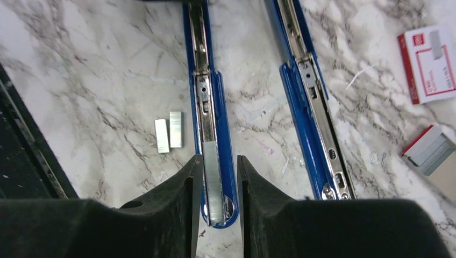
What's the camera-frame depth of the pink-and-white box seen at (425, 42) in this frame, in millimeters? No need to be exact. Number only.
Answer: 213
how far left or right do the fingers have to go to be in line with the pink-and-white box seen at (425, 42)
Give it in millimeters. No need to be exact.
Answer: right by 186
